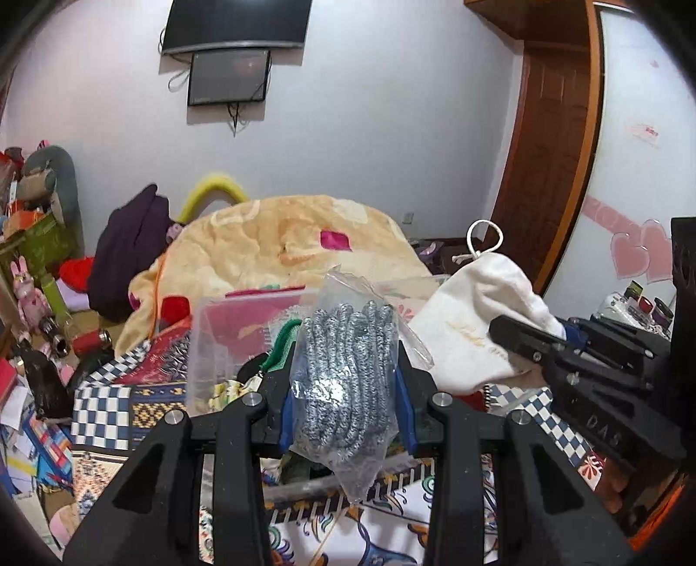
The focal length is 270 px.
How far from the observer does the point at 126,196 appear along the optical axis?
3.413 ft

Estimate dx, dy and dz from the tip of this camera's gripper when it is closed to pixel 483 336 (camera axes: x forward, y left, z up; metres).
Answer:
(0.015, -0.082, 0.001)

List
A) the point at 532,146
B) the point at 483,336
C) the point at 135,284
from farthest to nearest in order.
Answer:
the point at 532,146 > the point at 135,284 > the point at 483,336

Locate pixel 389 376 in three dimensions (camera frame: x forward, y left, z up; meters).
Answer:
(0.095, -0.015, -0.036)

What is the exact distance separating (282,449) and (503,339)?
13.2 cm

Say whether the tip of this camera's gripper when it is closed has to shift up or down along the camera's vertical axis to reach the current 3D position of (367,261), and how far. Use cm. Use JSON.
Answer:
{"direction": "up", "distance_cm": 8.4}

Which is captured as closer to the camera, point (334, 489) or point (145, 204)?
point (334, 489)

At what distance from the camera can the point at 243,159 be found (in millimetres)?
1246

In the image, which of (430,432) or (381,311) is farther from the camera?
(381,311)

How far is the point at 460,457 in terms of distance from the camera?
5.1 centimetres

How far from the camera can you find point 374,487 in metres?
0.161

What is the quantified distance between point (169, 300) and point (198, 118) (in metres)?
1.089

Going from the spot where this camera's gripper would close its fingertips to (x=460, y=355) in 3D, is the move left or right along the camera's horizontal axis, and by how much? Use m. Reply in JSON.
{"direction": "right", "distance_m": 0.064}

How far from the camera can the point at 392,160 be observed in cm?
156.9

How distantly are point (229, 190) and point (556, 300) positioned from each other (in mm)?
1835

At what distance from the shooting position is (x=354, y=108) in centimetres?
129.5

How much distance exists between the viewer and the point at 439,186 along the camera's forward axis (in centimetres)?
182.0

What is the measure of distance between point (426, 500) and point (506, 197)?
231.6 centimetres

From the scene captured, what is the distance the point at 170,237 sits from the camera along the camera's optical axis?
0.684 meters

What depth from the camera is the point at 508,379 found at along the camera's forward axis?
13.1 centimetres

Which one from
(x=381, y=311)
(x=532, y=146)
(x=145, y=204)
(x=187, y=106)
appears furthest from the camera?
(x=532, y=146)

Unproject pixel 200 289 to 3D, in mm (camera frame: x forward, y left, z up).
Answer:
(523, 325, -18)

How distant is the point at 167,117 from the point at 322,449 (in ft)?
5.040

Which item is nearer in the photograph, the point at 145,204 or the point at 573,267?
the point at 145,204

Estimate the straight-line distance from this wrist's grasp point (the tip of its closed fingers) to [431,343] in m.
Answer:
0.051

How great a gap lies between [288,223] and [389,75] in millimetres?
1242

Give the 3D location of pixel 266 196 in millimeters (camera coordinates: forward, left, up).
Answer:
(1416, 469, 481)
